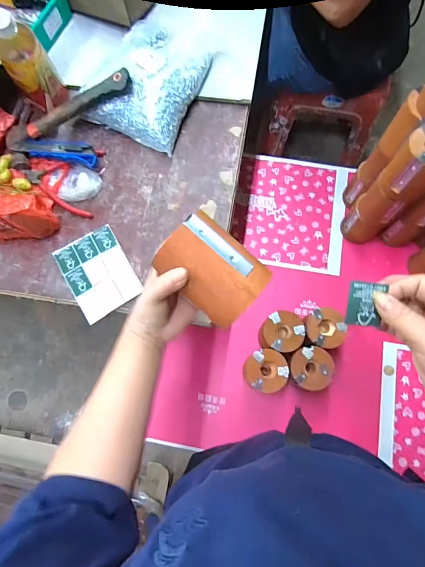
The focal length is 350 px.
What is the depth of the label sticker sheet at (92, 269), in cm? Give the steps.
Edges: (78, 238), (117, 309)
True size across the line of sight ≈ 13.0 cm
Size in pixels = √((117 − 78)² + (309 − 238)²) = 81 px
Distance = focal length × true size ÷ size in pixels = 350 × 13.0 ÷ 81 = 56.2 cm
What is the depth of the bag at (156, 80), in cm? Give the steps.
Edges: (192, 36), (142, 145)
True size across the line of sight ≈ 21.5 cm
Size in pixels = √((192 − 142)² + (145 − 36)²) = 120 px
Distance = focal length × true size ÷ size in pixels = 350 × 21.5 ÷ 120 = 62.7 cm
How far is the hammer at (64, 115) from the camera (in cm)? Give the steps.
Edges: (12, 158), (126, 69)
True size across the line of sight ≈ 24.6 cm
Size in pixels = √((126 − 12)² + (158 − 69)²) = 145 px
Distance = focal length × true size ÷ size in pixels = 350 × 24.6 ÷ 145 = 59.4 cm
